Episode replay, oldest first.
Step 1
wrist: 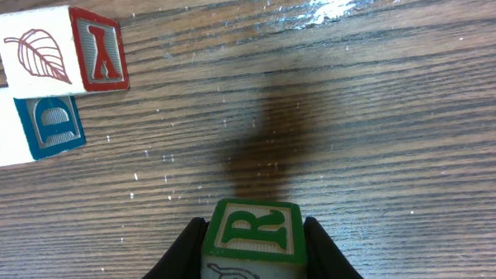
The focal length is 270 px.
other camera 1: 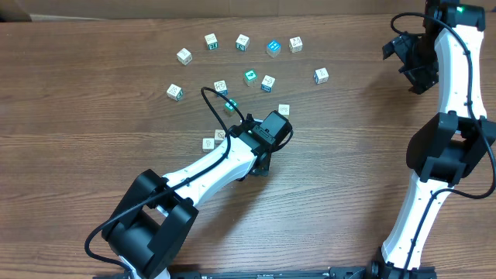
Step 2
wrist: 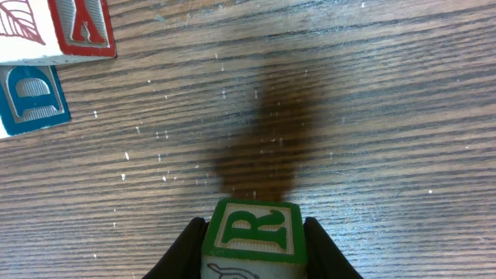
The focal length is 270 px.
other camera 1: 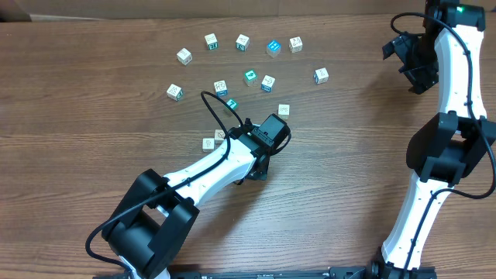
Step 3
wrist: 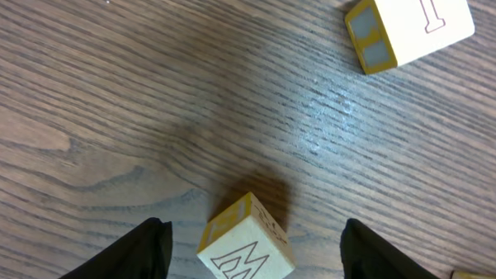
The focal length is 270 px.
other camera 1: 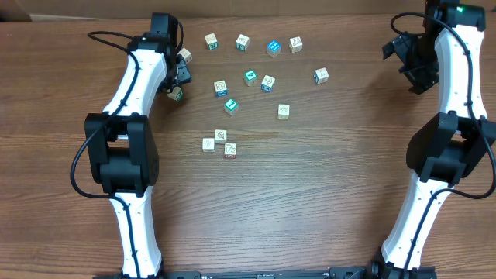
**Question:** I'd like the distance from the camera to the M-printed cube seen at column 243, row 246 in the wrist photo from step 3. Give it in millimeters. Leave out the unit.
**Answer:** 109

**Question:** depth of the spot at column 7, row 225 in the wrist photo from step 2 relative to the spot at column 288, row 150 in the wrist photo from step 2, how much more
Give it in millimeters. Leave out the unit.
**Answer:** 31

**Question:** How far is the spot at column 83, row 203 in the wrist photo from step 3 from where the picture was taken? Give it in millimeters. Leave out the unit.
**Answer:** 139

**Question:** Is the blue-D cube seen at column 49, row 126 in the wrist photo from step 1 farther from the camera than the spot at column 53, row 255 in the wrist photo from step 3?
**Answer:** No

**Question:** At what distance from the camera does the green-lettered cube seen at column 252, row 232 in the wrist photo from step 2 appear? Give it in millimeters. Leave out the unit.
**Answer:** 80

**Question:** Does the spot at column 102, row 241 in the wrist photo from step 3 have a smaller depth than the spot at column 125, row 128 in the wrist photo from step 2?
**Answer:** No

